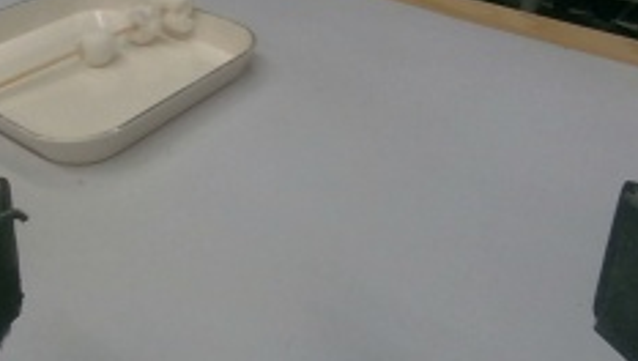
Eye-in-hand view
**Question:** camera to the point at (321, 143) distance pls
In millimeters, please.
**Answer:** 296mm

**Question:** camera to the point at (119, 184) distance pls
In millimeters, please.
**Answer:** 255mm

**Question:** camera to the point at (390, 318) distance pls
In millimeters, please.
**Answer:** 217mm

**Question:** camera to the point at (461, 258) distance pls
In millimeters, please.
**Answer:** 244mm

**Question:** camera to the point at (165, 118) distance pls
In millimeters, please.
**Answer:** 285mm

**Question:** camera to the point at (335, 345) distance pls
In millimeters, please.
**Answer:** 205mm

